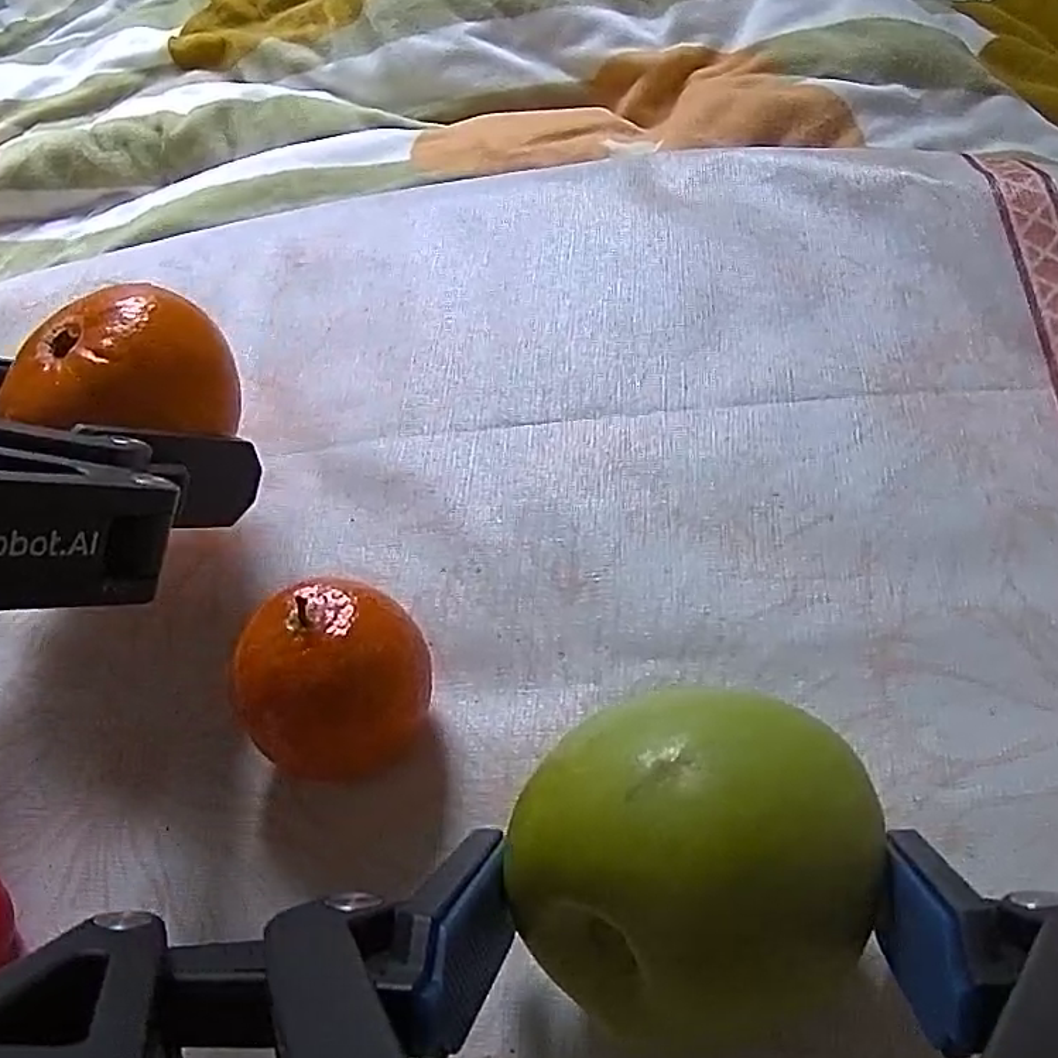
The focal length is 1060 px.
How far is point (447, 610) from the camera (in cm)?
21.3
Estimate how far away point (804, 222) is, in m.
0.275
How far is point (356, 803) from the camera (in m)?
0.189
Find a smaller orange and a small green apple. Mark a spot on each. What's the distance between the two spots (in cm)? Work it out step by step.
Smaller orange: pixel (329, 668), depth ≈ 17.5 cm
Small green apple: pixel (698, 841), depth ≈ 11.5 cm
Gap across the image ≈ 6.4 cm
Depth gap = 17.5 - 11.5 = 6.0 cm
Straight-line distance = √(gap across the image² + depth gap²) = √(6.4² + 6.0²) = 8.8 cm
